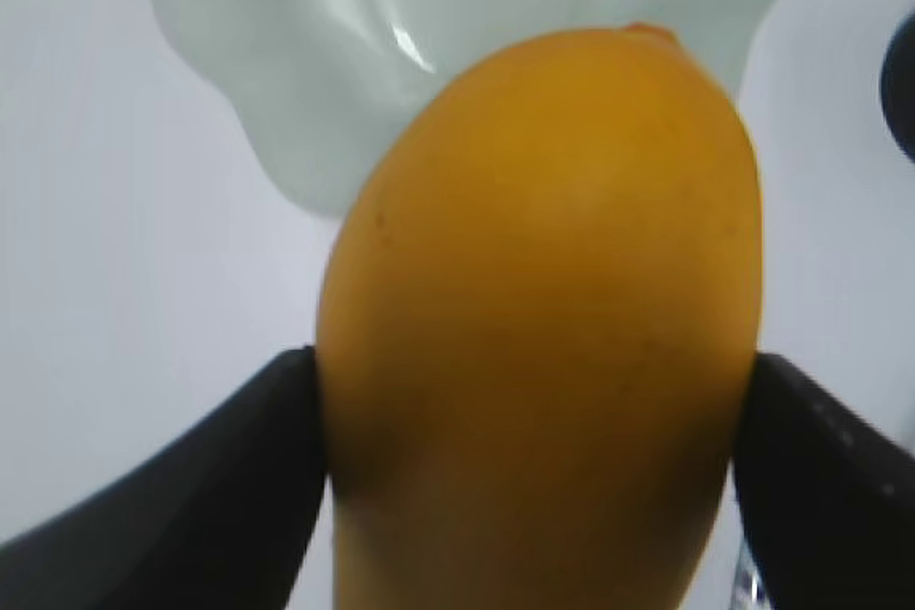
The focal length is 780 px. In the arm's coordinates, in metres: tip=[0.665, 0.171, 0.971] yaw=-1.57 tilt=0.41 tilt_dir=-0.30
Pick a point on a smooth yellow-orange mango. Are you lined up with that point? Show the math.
Smooth yellow-orange mango: at (540, 305)
Going straight down, the gripper lands at: (529, 431)
Error right in the image ≈ -0.002 m
Error up in the image ≈ 0.022 m
Image right, in the arm's axes = (cos(yaw), sin(yaw)) = (cos(-1.57), sin(-1.57)) = (0.001, -1.000)
Image up, in the arm's axes = (-sin(yaw), cos(yaw)) = (1.000, 0.001)
Move = error right * image right + error up * image up = -0.002 * (0.001, -1.000) + 0.022 * (1.000, 0.001) = (0.022, 0.002) m
Goal = tip + move = (0.665, 0.171) + (0.022, 0.002) = (0.687, 0.173) m
Distance to move = sqrt(0.022^2 + 0.002^2) = 0.022 m
Lined up (within 0.02 m)? 0.022 >= 0.02, so no
